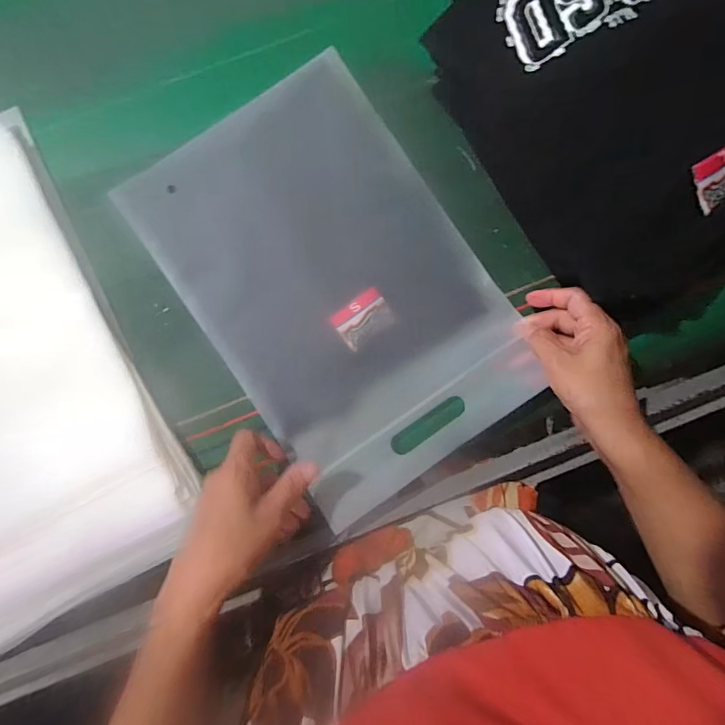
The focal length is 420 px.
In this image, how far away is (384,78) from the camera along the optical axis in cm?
39.4

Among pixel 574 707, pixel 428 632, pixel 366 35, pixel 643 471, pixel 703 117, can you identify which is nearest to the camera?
pixel 574 707

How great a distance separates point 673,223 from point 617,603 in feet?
1.070

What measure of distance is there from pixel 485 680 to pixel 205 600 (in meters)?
0.178

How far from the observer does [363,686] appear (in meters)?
0.244

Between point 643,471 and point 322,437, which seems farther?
point 322,437

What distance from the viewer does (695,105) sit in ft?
1.148

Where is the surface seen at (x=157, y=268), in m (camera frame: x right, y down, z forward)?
(-0.191, -0.088, 0.394)

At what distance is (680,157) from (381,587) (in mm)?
434

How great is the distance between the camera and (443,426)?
0.389 m

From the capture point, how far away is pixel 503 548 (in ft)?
0.942

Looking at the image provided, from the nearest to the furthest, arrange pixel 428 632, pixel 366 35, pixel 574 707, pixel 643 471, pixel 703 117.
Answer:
pixel 574 707, pixel 428 632, pixel 643 471, pixel 703 117, pixel 366 35

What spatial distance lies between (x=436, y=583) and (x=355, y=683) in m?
0.077

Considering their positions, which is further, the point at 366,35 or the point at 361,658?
the point at 366,35

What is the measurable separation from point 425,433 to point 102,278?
0.324 metres

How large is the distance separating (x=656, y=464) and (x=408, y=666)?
0.215 meters

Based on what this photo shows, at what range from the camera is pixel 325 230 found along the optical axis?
0.373 meters

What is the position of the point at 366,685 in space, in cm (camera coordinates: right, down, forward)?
(0.2, 18.6, 24.3)

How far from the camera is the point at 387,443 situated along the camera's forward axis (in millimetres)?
385

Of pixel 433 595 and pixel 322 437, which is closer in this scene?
pixel 433 595

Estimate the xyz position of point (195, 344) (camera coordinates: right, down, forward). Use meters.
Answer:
(-0.158, -0.017, 0.400)

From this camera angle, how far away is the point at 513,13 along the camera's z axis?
13.25 inches

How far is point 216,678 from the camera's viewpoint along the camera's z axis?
350 millimetres
